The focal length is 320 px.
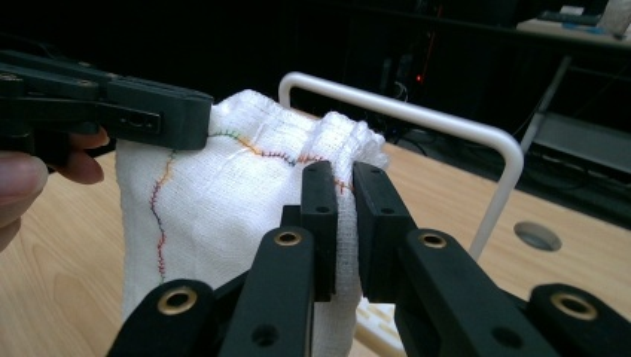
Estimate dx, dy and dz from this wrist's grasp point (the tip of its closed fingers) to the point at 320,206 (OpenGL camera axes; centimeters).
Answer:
(-0.7, 0.0, 3.2)

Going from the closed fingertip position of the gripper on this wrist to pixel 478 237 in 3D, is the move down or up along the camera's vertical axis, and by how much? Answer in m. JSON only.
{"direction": "down", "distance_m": 0.029}

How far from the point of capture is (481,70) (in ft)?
4.60

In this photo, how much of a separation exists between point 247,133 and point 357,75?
1.47 metres

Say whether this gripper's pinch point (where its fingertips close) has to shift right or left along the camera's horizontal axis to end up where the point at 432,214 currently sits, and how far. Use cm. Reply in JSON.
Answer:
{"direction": "right", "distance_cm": 13.8}

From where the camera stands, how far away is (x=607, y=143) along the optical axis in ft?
4.20

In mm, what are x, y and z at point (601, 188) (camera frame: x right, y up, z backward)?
(1432, -50, -1602)

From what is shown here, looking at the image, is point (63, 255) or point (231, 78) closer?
point (63, 255)

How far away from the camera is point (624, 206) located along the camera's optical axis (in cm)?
148.7

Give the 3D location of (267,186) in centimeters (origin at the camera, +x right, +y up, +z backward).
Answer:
(-1.8, -0.3, -12.5)

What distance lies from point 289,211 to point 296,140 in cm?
5.7

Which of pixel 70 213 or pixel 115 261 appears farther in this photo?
pixel 70 213

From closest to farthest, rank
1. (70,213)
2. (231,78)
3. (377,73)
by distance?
(70,213) < (231,78) < (377,73)

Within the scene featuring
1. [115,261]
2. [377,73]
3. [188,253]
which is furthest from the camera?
[377,73]

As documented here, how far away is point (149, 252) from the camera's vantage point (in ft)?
0.49

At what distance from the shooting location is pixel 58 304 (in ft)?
0.94

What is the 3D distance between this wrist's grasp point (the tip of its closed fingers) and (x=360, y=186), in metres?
0.02

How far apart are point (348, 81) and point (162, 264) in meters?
1.48

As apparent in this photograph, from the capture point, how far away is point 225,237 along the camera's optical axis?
0.12 meters

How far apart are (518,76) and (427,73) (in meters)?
0.50

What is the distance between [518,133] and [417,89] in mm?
610

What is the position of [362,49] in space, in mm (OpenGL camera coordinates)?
(215, 582, -1462)

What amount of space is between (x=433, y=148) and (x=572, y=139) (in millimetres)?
649

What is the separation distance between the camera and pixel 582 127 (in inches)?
51.57

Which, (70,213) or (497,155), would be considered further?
(497,155)

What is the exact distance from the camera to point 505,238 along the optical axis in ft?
1.23

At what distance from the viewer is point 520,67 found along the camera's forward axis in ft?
5.53
